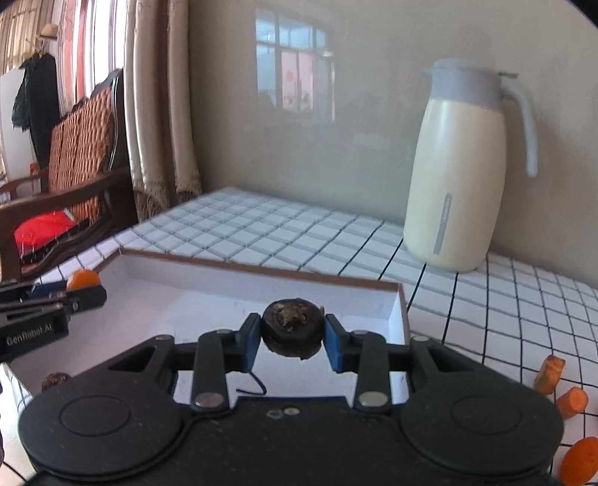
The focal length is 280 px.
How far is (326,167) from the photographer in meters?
0.503

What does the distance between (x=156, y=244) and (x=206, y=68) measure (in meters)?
0.463

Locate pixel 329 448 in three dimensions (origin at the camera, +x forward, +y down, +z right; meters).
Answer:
(0.043, 0.037, 0.007)

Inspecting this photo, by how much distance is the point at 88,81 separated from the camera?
1219 mm

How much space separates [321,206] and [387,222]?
139 mm

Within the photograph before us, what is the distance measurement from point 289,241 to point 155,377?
0.355 m

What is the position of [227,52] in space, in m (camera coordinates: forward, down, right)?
(0.501, -0.462, -0.150)

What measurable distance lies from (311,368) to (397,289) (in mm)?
104

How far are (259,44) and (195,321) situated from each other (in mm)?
537

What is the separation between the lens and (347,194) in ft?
1.653

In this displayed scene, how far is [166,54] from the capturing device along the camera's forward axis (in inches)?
19.02

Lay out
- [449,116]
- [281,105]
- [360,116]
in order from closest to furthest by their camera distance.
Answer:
1. [449,116]
2. [360,116]
3. [281,105]

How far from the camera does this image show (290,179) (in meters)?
0.561

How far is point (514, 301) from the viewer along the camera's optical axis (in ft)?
0.879

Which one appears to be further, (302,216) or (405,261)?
(302,216)

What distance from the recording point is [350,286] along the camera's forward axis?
252 mm

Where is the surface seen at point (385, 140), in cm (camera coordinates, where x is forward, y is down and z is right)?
(41.8, -19.0, 15.4)

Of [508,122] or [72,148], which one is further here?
[72,148]

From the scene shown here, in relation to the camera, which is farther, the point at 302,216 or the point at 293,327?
the point at 302,216

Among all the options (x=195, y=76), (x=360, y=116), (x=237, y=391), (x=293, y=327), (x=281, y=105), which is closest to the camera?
(x=293, y=327)

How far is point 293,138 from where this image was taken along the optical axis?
0.516 metres

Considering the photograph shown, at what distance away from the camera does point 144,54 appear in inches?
17.94

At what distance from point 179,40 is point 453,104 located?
594 millimetres
